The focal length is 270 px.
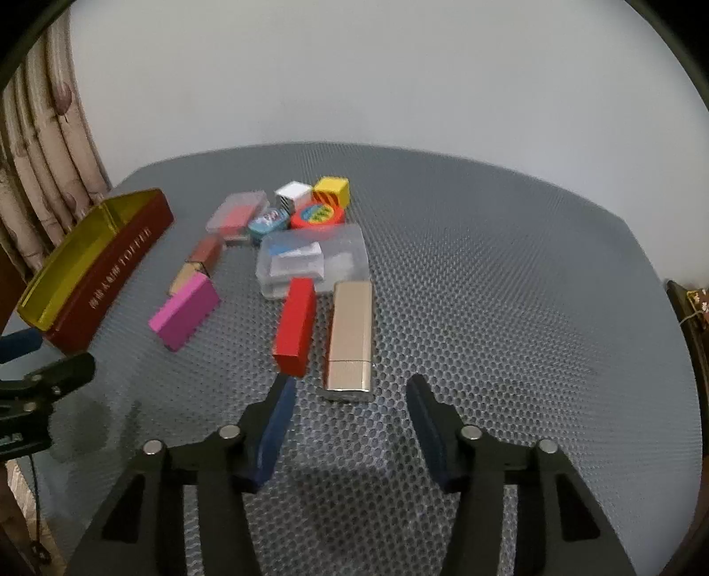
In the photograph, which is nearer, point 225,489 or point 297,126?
point 225,489

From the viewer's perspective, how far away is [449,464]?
6.5cm

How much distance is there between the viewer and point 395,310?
0.686ft

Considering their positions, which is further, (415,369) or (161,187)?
(161,187)

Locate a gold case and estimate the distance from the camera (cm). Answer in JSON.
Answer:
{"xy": [351, 337], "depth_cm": 18.3}

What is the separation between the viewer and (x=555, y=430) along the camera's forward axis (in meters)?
0.142

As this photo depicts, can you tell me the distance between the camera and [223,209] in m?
0.276

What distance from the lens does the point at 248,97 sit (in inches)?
14.92

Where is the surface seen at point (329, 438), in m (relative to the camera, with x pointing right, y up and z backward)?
(-0.016, -0.084, -0.157)

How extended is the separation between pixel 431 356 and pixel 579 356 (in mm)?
138

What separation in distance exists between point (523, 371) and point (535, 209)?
0.848 feet

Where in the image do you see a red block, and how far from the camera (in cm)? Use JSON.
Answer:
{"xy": [296, 326], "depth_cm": 17.9}

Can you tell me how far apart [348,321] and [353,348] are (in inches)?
0.86

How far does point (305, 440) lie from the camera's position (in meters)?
0.155

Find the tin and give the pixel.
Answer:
[111,275]

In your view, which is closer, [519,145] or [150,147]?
[519,145]

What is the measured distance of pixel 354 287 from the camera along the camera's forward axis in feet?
0.677

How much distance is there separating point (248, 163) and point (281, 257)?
295 mm

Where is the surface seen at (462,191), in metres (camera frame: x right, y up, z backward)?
(0.141, 0.151, -0.320)

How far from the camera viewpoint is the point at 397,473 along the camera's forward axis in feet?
0.460
